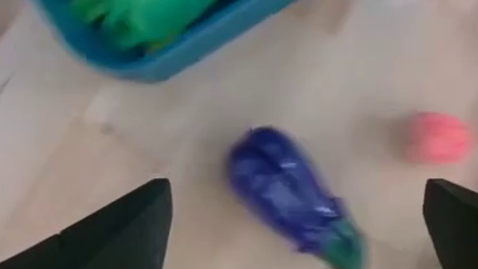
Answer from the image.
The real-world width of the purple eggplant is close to 0.026 m.
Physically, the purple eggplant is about 0.075 m in length.
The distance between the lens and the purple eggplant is 0.170 m.
